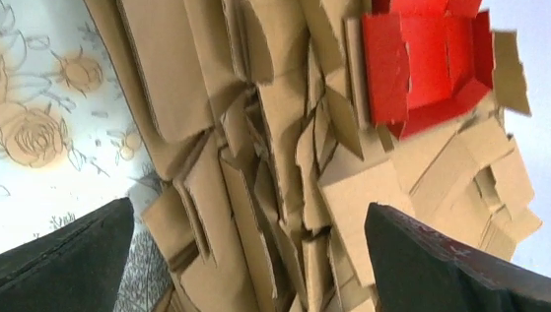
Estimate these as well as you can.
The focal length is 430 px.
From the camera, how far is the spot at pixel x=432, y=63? 38.5 cm
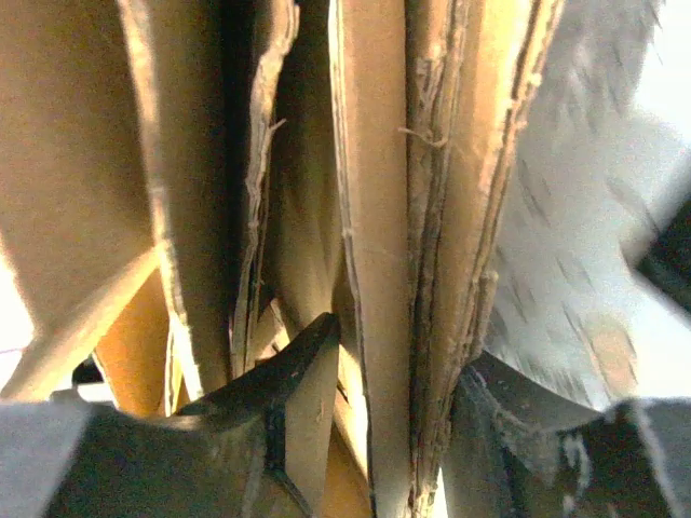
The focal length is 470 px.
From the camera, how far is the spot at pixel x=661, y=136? 7.9 cm
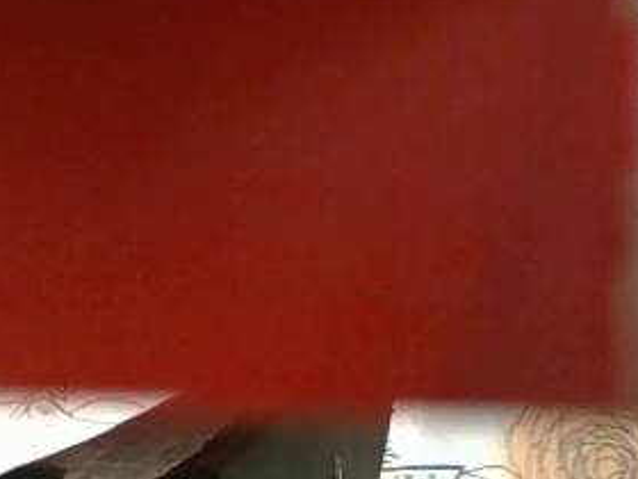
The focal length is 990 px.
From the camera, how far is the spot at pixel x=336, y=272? 9.7 cm
